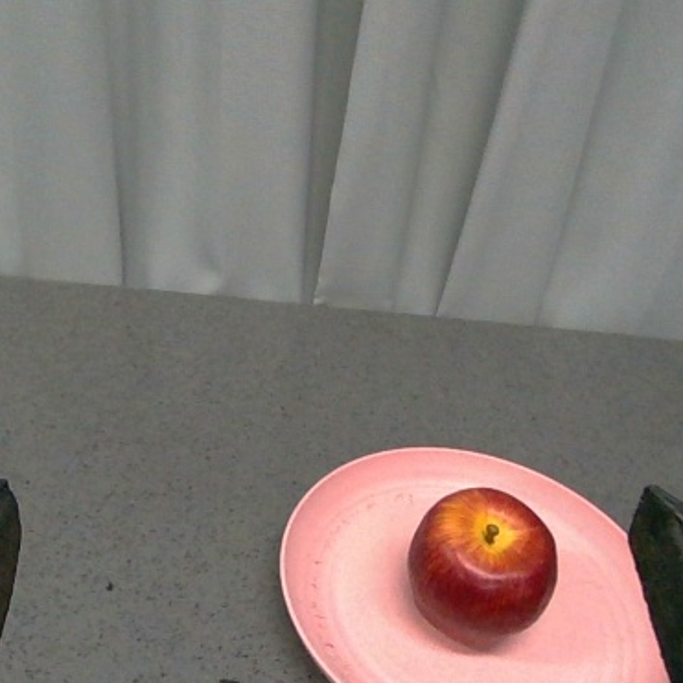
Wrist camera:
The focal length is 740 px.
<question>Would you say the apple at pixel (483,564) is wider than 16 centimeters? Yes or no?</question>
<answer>no</answer>
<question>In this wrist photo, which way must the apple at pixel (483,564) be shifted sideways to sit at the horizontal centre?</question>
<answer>left</answer>
